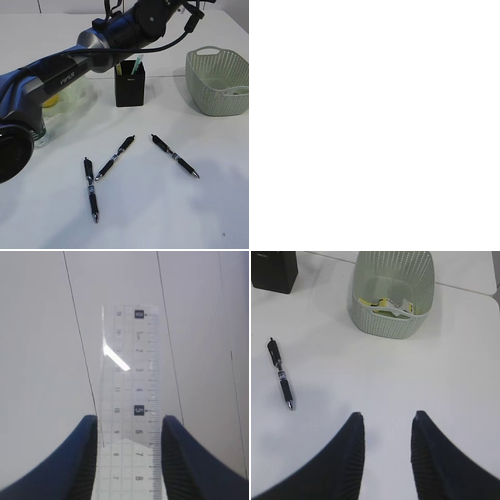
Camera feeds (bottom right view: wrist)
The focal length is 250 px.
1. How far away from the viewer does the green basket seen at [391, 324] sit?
The range from the camera to the green basket seen at [391, 324] is 46.0cm.
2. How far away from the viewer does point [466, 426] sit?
The range from the camera to point [466, 426] is 45.2cm.
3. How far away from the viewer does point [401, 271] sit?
The range from the camera to point [401, 271] is 58.8cm.
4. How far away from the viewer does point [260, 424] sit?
The range from the camera to point [260, 424] is 40.8cm.
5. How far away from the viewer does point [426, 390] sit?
The range from the camera to point [426, 390] is 47.5cm.
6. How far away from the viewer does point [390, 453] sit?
The range from the camera to point [390, 453] is 41.3cm.
